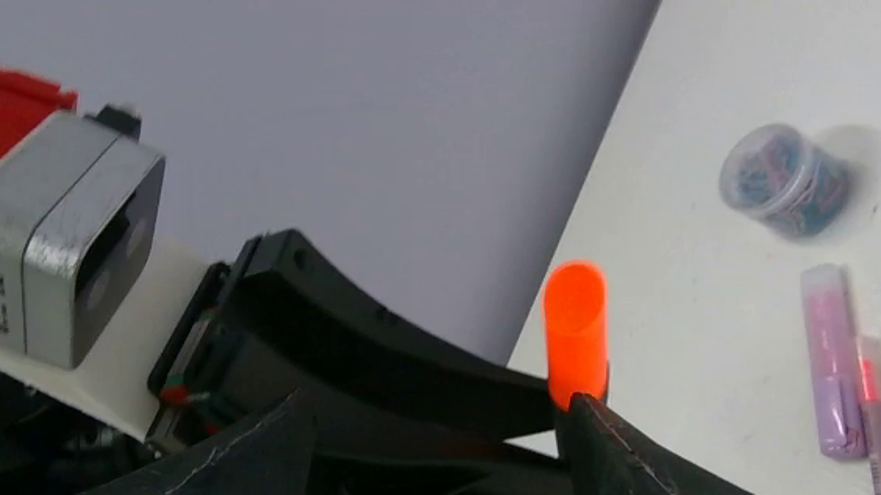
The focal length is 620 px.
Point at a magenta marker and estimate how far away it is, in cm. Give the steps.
Position in the image: (825, 291)
Edges: (822, 266), (844, 458)
Span in the image = sqrt((844 - 822)^2 + (458 - 266)^2) = 193 px
Actual span ≈ 11.7 cm
Depth = focal length * actual span / span in the image = 620 * 11.7 / 193 = 37.6 cm
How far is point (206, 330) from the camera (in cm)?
15.7
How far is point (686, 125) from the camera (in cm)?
51.9
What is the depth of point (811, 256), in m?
0.39
